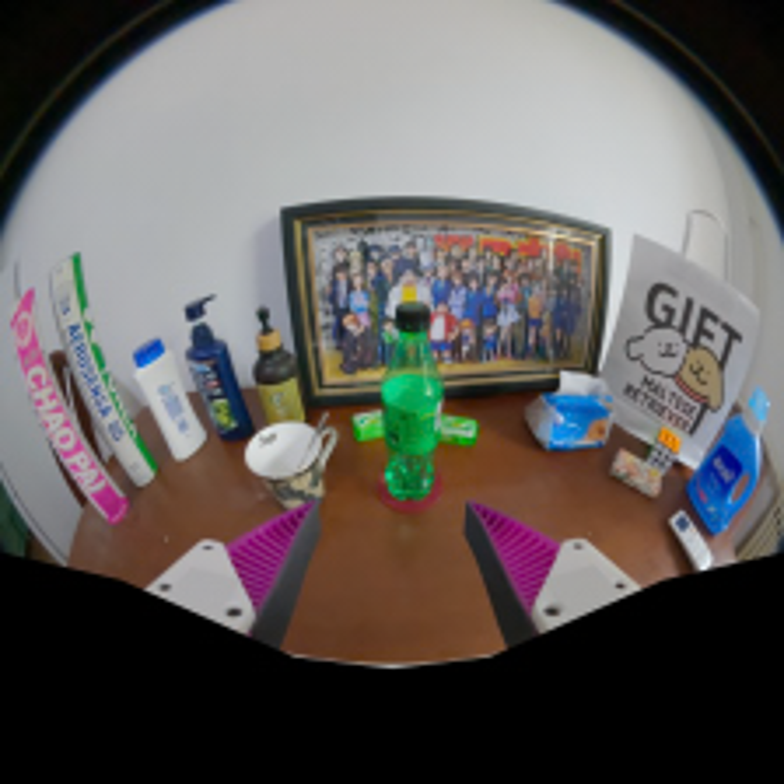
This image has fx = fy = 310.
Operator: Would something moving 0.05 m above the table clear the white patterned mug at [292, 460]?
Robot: nope
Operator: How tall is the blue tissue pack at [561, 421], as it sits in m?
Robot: about 0.087 m
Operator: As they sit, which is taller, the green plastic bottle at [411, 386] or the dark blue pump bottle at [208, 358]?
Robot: the green plastic bottle
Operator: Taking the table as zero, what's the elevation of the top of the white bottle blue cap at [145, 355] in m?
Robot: about 0.208 m
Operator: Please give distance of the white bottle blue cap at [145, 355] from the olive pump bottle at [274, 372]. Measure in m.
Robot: about 0.214 m
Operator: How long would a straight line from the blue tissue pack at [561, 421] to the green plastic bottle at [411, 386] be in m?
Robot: about 0.285 m
